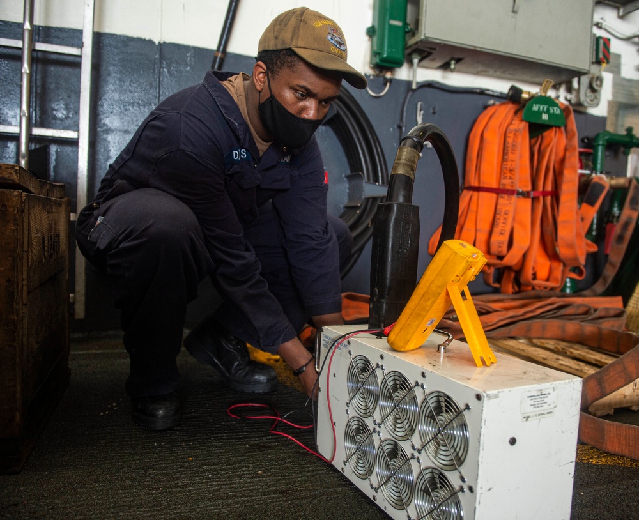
Which one is deeper in the image, the coiled black cable at pixel <361, 162> or the tan ball cap at pixel <311, 41>?
the coiled black cable
What's the z-distance of the red wire at pixel <295, 425> from the camera (metres)?
approx. 1.39m
Which is at less depth: the spot at pixel <365, 191> or the coverall sleeve at pixel <225, 241>?
the coverall sleeve at pixel <225, 241>
Quick one: depth of the spot at pixel <210, 55> (metres)?
approx. 2.20m
